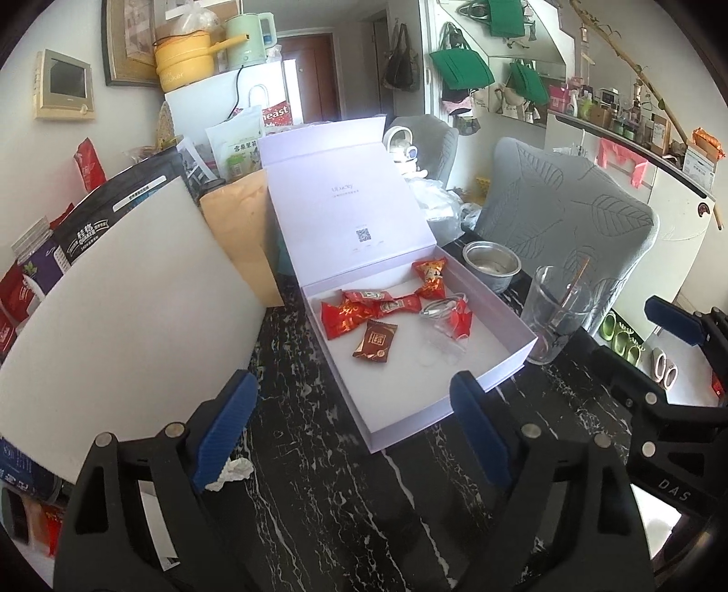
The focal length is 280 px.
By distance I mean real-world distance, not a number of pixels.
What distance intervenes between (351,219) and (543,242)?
43.3 centimetres

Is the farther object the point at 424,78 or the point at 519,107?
the point at 519,107

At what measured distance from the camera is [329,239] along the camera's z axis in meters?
0.397

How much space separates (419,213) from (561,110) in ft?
5.395

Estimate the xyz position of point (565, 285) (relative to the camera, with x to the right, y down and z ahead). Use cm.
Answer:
(27.2, -0.9, 28.6)

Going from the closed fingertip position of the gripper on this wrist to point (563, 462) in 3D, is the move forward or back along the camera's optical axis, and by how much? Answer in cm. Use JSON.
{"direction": "back", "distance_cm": 8.1}

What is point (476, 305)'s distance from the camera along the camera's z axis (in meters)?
0.375

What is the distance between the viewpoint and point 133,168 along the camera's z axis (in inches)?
10.02

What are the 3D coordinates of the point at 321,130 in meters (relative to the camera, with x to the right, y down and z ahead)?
(-0.054, -0.267, 0.403)

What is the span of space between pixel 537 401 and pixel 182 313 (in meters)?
0.423

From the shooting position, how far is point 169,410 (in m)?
0.208

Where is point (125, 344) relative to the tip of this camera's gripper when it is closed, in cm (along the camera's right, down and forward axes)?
(-19.2, 0.8, 4.3)

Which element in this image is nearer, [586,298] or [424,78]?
[586,298]

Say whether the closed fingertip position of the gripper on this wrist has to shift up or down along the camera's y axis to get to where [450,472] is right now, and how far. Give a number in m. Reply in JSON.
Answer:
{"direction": "down", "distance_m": 0.148}

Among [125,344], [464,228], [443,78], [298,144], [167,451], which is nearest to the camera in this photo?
[167,451]

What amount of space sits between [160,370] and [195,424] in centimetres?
19.4

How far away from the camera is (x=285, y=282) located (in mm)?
479

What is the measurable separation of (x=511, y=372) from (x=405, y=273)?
222mm

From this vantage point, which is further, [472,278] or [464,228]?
[464,228]

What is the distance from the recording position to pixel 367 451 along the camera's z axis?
0.850 feet

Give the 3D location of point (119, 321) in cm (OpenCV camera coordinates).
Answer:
(-19.6, 2.4, 17.1)

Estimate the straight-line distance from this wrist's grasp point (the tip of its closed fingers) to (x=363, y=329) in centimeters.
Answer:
25.3

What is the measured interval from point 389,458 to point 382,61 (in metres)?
3.324

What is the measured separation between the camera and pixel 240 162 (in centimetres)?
56.9

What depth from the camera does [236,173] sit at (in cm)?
57.8

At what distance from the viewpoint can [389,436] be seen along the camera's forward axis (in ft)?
0.795

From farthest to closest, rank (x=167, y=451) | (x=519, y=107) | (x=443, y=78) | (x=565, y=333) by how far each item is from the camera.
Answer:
1. (x=519, y=107)
2. (x=443, y=78)
3. (x=565, y=333)
4. (x=167, y=451)
